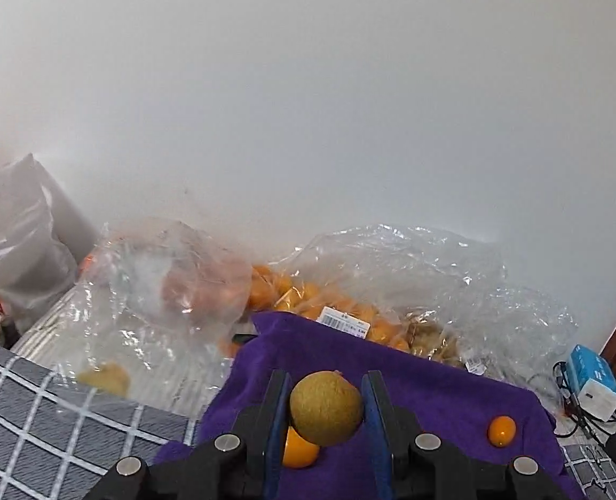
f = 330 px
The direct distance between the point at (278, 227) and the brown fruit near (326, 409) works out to 36 centimetres.
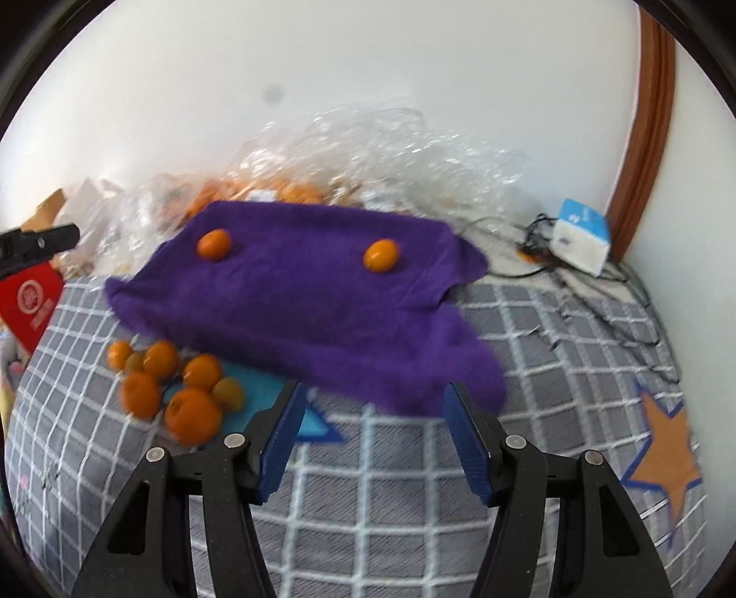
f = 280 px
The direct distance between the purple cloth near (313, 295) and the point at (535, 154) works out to 43 centimetres.
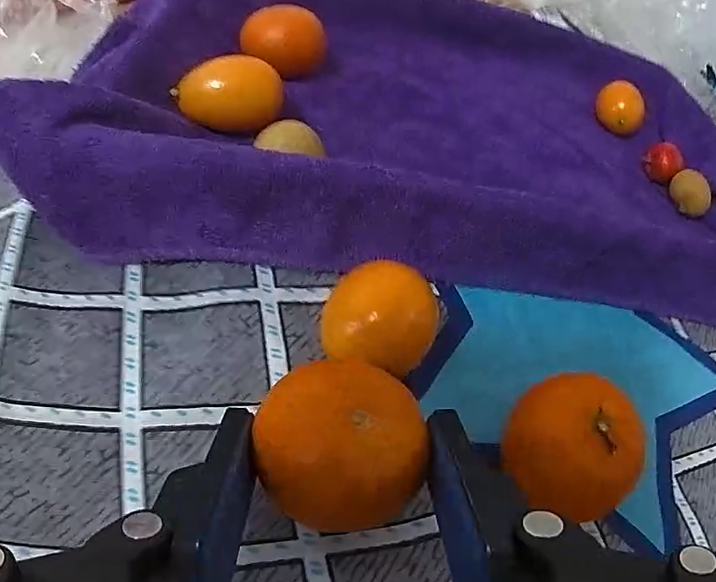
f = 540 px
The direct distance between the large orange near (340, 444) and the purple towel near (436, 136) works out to 18 centimetres.
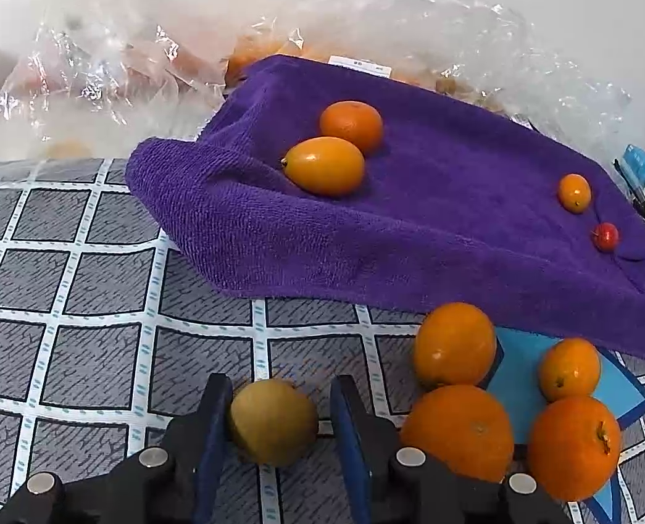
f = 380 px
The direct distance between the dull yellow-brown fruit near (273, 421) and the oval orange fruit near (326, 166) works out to 13 centimetres.
